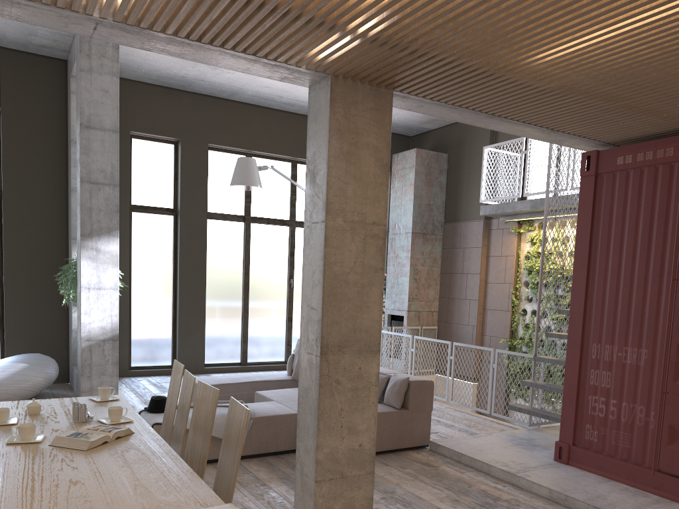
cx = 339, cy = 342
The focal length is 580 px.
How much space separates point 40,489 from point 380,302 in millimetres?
2628

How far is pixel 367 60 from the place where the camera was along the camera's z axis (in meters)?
3.77

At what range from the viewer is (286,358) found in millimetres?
12087

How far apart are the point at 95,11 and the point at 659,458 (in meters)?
5.38

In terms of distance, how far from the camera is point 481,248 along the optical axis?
11045 millimetres

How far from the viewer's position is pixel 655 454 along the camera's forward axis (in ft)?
16.2

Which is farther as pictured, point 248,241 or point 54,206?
point 248,241

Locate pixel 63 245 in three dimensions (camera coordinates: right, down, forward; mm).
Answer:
(-4436, -1555, 9363)

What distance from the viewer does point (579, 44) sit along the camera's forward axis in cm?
333

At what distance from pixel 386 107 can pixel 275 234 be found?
25.2ft

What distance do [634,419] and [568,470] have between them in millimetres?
817

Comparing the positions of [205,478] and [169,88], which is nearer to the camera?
[205,478]

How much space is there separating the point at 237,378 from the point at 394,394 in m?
2.63

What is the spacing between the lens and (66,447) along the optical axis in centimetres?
319

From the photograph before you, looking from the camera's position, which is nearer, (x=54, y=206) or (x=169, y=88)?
(x=54, y=206)

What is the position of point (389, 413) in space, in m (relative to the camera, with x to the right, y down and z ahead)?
(0.54, 0.78, 6.29)

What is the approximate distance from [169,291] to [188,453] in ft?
25.1

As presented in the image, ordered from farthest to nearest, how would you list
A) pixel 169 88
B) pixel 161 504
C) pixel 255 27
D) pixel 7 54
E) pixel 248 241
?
pixel 248 241 → pixel 169 88 → pixel 7 54 → pixel 255 27 → pixel 161 504

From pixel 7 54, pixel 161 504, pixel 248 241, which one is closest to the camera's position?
pixel 161 504

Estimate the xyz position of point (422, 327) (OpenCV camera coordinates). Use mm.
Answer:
(1696, -295, 11947)

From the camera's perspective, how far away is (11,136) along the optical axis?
8.84m

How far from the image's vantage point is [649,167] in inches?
202

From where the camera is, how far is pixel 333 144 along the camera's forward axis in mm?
4054
